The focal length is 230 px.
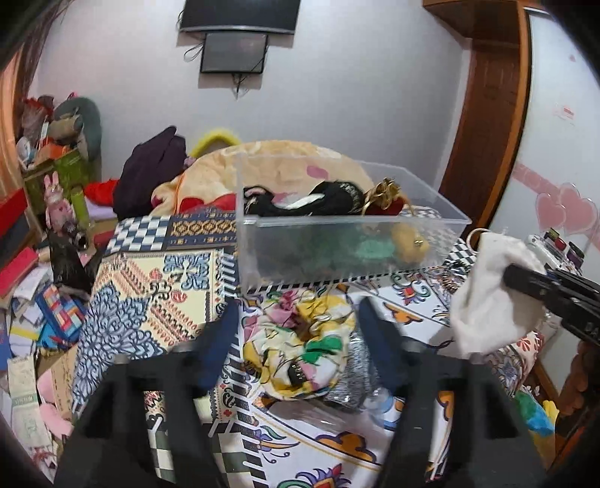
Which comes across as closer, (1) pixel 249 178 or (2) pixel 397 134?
(1) pixel 249 178

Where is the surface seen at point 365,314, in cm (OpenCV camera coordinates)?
(3.0, 3.3, 10.1)

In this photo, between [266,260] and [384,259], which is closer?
[266,260]

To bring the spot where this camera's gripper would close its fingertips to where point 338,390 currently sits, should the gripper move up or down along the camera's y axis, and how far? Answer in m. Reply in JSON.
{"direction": "down", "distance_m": 0.052}

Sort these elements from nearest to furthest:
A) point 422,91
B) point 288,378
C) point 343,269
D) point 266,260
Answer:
point 288,378 < point 266,260 < point 343,269 < point 422,91

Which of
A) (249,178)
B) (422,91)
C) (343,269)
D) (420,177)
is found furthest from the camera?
(420,177)

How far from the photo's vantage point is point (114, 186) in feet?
2.38

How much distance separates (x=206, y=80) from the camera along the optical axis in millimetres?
1114

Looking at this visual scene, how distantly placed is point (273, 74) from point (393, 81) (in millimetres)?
966

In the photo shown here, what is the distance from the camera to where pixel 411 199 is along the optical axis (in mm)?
318

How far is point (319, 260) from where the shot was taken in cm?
19.7

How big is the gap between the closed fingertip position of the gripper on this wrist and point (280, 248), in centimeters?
5.6

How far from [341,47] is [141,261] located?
1.76m

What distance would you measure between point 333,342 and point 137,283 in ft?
0.62

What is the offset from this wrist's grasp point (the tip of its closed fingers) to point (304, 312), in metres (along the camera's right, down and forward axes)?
(0.003, 0.013, 0.020)

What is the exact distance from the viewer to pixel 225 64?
1.03m

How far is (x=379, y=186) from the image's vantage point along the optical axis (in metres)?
0.21

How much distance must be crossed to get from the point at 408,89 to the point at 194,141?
1743 mm

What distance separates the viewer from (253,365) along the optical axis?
0.13 meters

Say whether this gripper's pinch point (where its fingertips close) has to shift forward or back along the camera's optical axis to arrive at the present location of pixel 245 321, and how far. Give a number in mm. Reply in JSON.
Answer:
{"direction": "forward", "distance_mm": 43}

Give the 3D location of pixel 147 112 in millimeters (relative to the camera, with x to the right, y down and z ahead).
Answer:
(-1008, -855, 1093)

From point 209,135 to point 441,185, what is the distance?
7.362ft

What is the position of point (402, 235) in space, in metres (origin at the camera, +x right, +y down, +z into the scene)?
(0.096, -0.006, 0.203)

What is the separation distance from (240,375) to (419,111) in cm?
222.5

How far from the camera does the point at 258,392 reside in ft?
0.42

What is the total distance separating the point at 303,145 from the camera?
0.85 m

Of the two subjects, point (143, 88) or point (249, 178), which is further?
point (143, 88)
